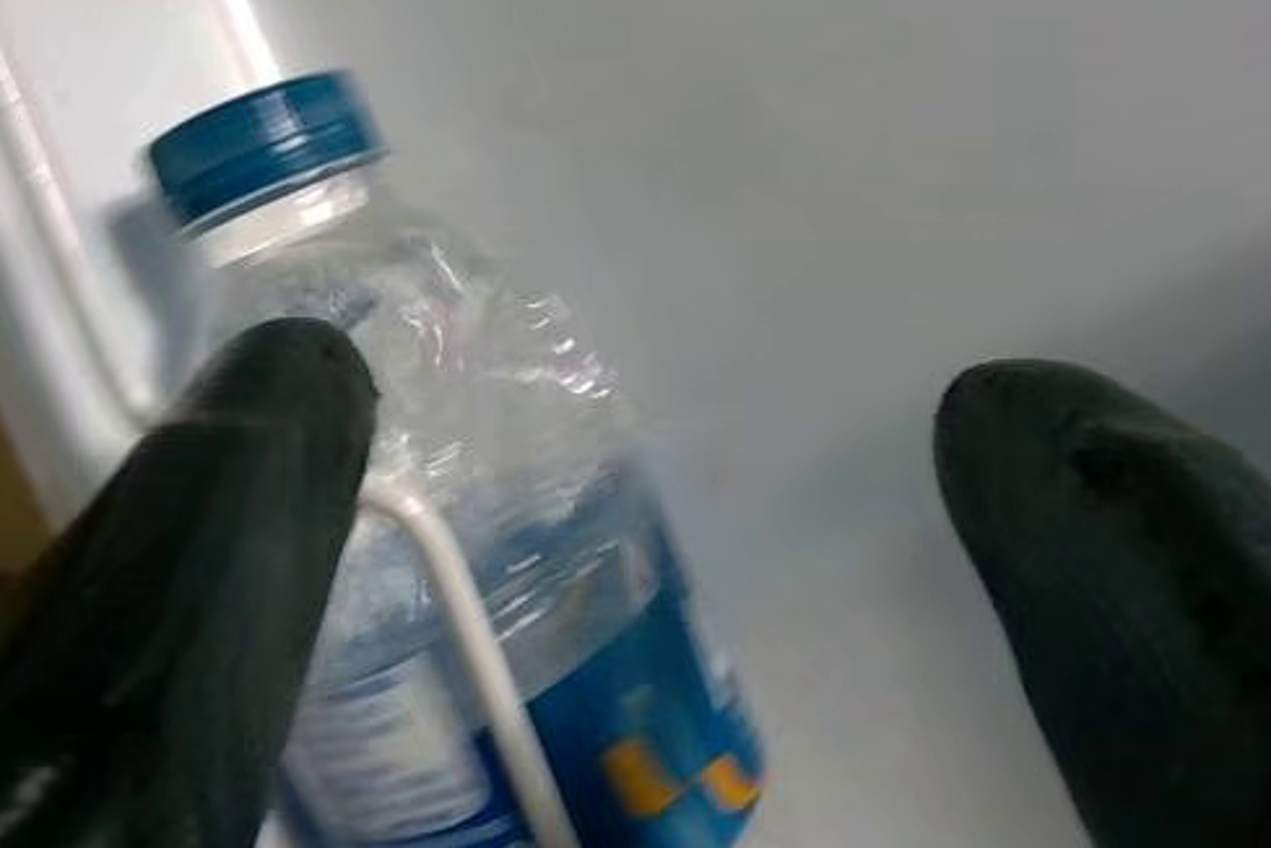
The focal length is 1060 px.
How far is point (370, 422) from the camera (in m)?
0.108
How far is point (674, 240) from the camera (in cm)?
18.5
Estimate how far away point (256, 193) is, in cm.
14.2
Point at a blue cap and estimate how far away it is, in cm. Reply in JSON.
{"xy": [292, 133], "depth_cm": 14.4}
